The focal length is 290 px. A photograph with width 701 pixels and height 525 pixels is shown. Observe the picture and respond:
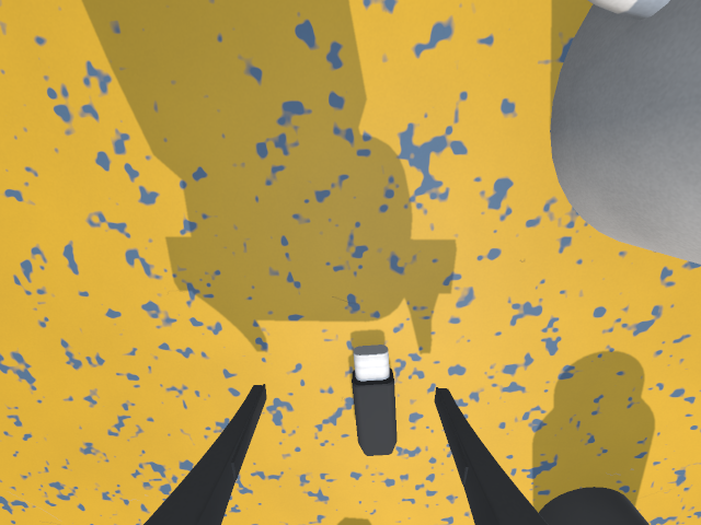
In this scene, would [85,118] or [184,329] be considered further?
[184,329]

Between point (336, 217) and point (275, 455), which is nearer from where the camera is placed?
point (336, 217)

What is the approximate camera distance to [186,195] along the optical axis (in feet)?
0.303

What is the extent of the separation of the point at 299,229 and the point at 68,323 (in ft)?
0.306

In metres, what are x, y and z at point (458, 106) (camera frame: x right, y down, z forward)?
(0.031, -0.045, 0.084)

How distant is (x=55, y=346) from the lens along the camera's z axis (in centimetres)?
11.0

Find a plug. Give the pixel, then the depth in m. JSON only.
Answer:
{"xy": [374, 400], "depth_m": 0.104}

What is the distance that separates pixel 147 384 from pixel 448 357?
118mm

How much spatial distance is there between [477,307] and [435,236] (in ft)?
0.102

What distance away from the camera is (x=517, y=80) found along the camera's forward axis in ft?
0.268

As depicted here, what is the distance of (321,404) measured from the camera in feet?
0.387

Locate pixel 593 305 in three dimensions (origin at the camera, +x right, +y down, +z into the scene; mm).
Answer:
(86, 15, 103)

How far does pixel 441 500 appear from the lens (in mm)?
135

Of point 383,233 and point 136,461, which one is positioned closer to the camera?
point 383,233

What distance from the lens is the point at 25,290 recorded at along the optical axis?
0.103 meters

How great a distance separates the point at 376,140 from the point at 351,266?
0.040 m

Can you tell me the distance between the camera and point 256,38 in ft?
0.260

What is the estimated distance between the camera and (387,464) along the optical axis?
0.128 m
